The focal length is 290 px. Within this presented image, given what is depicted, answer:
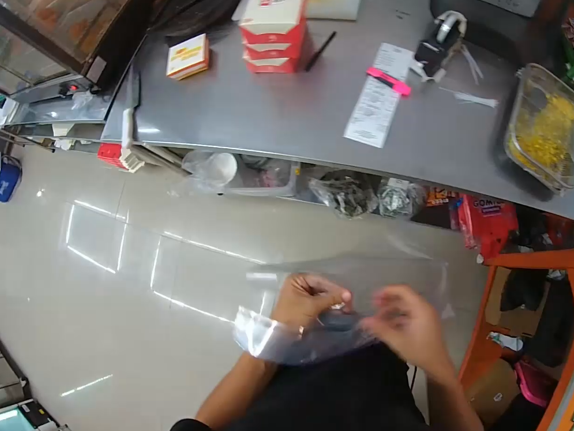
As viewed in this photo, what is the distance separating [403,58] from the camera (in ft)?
1.81

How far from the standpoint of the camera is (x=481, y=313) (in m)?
1.00

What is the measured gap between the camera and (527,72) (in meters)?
0.45

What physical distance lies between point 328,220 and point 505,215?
0.79 meters

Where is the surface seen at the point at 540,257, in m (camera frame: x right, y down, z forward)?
(1.176, 0.189, 0.945)

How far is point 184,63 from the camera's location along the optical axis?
62.8 cm

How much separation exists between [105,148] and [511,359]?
8.047 feet

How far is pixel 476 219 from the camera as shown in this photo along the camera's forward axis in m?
1.00

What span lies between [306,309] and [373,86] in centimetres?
48.2

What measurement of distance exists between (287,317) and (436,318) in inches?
7.78

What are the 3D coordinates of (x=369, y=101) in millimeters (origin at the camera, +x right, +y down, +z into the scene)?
(170, -244, 560)

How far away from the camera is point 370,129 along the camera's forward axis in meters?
0.54

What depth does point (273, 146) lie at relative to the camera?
110.1 centimetres

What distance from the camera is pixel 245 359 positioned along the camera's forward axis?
0.37 meters

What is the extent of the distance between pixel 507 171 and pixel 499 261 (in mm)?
619

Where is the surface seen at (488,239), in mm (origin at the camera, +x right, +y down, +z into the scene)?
(861, 99, 1011)

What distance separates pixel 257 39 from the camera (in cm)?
47.5
